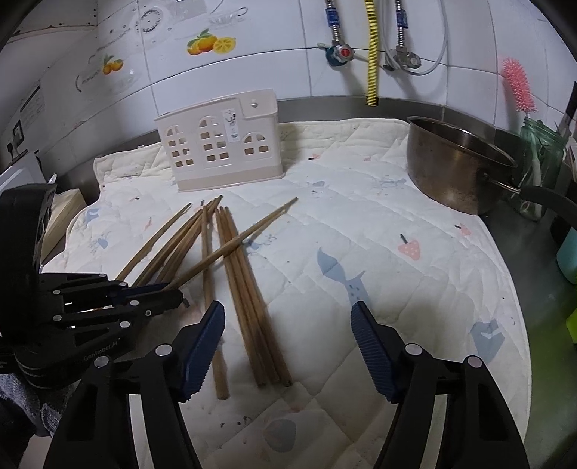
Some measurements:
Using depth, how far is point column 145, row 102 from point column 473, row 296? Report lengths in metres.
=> 0.641
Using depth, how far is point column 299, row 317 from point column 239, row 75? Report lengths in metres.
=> 0.445
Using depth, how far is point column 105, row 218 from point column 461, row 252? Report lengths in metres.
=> 0.569
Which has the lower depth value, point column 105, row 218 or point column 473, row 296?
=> point column 473, row 296
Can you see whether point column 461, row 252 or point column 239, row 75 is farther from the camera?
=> point column 239, row 75
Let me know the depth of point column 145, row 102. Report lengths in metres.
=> 0.379
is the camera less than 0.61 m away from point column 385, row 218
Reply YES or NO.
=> YES
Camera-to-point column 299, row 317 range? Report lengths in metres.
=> 0.170
